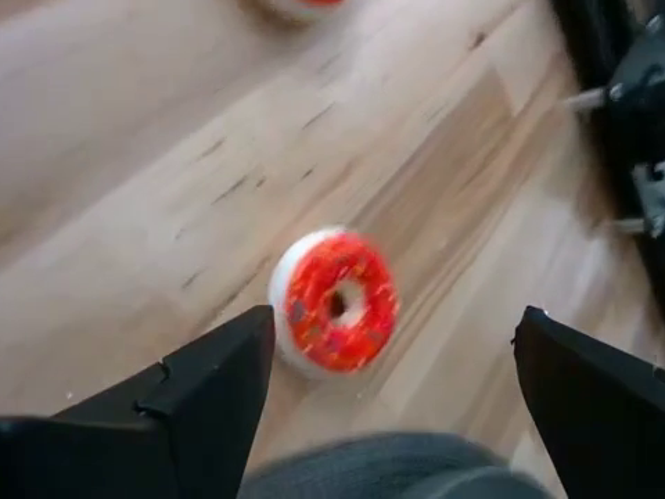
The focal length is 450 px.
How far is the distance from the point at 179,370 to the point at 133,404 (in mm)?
10

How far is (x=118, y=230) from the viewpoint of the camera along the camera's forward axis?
124mm

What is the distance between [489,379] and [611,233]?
0.572 ft

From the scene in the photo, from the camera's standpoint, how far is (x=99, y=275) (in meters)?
0.12

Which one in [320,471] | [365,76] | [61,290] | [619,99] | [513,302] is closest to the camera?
[61,290]

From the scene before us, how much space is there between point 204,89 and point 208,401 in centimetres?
10.3

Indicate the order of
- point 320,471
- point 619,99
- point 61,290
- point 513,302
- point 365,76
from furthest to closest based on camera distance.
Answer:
point 619,99 > point 513,302 > point 365,76 > point 320,471 > point 61,290

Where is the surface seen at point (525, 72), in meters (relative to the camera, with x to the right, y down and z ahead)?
(0.111, -0.101, 0.250)

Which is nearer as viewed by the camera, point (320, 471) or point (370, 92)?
point (320, 471)

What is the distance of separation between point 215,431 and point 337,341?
75 mm

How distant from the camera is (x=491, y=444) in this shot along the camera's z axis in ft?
0.73

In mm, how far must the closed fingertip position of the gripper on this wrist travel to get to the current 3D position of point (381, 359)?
75

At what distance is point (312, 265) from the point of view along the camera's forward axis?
0.465 feet

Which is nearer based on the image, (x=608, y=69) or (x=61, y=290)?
(x=61, y=290)

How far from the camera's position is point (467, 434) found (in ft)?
0.69

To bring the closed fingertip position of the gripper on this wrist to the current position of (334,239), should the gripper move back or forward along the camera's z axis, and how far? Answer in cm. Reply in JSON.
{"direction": "forward", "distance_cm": 3.9}

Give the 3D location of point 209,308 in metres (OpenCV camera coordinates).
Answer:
(-0.037, 0.018, 0.138)

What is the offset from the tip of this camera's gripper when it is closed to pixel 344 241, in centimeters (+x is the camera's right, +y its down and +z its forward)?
(-1.3, -2.3, 4.0)

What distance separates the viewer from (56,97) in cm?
11.7

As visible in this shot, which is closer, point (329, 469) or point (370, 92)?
point (329, 469)

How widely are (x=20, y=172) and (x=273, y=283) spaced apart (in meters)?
0.07

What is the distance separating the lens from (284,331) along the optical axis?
0.14 m

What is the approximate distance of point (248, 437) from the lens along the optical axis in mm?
88

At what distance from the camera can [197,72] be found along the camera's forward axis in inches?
5.44

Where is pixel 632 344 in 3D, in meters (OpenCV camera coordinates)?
(0.235, 0.074, 0.334)

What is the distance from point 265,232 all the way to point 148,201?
37mm

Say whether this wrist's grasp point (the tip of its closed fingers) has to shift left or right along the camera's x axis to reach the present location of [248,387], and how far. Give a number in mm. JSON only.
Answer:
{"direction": "left", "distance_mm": 33}
